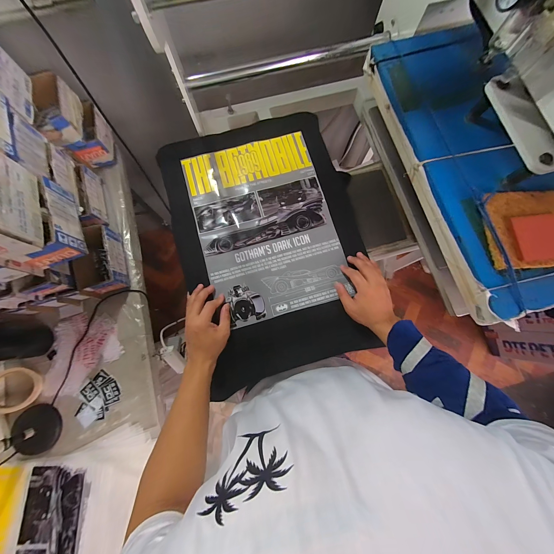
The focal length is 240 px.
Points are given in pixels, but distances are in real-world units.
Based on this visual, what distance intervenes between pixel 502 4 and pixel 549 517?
21.16 inches

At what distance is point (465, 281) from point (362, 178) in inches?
15.58

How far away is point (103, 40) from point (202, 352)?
2.628 ft

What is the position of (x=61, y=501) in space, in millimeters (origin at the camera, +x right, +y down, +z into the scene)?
(-496, 515, 544)

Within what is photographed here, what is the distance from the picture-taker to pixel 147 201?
1.100m

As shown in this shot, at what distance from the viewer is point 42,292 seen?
1.809 feet

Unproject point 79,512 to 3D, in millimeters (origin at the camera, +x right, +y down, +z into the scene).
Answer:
(-447, 534, 536)

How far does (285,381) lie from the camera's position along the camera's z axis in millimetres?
444

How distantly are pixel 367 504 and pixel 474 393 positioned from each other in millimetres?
279

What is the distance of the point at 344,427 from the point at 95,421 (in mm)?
658

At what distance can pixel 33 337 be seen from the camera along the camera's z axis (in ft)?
2.255

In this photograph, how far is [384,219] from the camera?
669mm

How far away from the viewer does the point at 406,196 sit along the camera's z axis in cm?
58.2

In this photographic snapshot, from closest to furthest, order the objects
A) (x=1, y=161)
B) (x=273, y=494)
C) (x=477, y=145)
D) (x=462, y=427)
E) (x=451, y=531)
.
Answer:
(x=451, y=531) < (x=273, y=494) < (x=462, y=427) < (x=1, y=161) < (x=477, y=145)

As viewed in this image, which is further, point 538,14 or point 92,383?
point 92,383

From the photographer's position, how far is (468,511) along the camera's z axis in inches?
5.74

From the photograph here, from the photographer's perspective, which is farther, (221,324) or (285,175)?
(285,175)

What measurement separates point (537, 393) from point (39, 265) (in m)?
2.246

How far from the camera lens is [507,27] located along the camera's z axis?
0.341m

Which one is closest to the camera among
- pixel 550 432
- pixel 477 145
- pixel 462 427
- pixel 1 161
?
pixel 462 427

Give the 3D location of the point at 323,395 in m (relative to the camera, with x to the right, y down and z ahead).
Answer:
(0.064, 0.163, 0.325)

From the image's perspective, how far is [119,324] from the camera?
25.04 inches

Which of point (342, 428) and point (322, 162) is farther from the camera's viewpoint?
point (322, 162)
